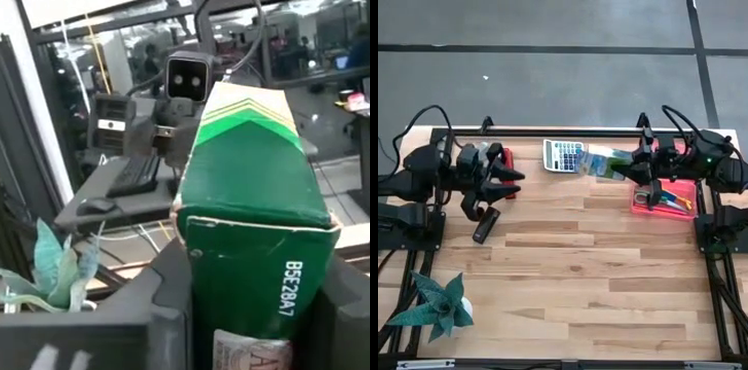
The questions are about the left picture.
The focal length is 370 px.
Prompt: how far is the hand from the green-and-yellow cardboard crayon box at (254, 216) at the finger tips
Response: 4.6 centimetres.

